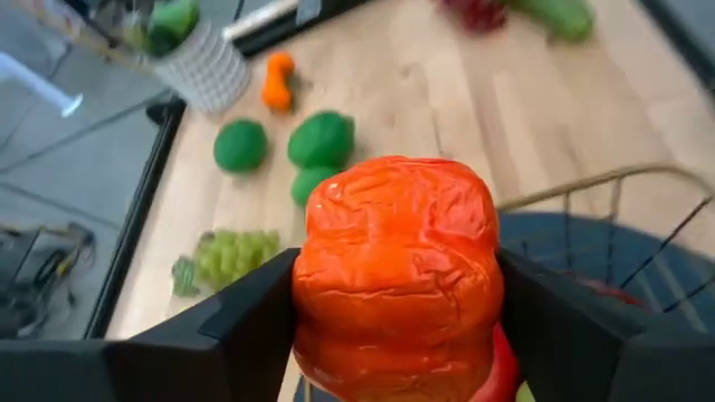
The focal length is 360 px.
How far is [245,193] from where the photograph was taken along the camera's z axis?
52.0 centimetres

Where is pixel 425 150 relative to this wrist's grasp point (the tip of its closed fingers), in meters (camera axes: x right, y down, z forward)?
(0.064, -0.081, 0.304)

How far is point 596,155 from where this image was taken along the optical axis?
32.4 cm

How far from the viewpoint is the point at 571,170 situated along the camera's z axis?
12.92 inches

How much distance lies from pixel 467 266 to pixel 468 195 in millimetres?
19

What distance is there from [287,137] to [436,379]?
49.3cm

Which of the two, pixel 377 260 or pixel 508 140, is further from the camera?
pixel 508 140

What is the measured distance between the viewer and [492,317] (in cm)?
8.7

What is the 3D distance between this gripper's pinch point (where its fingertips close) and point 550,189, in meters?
0.265

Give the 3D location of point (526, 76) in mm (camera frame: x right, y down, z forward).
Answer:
(186, -143, 401)

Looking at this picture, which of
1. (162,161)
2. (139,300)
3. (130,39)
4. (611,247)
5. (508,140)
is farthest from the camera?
(162,161)

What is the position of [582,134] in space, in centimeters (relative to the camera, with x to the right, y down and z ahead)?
(21.1, -6.6, 34.0)

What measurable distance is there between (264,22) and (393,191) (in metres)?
0.772

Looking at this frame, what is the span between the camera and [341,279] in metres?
0.085

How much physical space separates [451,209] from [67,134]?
184.58 inches

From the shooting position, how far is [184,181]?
1.989 feet

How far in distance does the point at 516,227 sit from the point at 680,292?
0.119m

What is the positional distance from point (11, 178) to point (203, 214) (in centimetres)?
461.7

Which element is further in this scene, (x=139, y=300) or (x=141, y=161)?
(x=141, y=161)

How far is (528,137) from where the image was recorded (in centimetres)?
36.3

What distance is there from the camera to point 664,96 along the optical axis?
0.323 m

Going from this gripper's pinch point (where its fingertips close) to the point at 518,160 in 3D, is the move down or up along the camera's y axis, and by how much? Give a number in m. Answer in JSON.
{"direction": "up", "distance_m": 0.063}

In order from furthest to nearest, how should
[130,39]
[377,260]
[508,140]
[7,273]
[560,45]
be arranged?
[7,273]
[130,39]
[560,45]
[508,140]
[377,260]

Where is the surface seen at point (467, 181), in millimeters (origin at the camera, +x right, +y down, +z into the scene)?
(29, -6, 97)

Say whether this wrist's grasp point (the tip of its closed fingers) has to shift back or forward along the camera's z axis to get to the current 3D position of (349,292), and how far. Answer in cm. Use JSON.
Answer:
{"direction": "back", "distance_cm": 2.6}

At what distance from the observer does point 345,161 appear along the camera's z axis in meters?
0.446

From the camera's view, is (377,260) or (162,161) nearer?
(377,260)
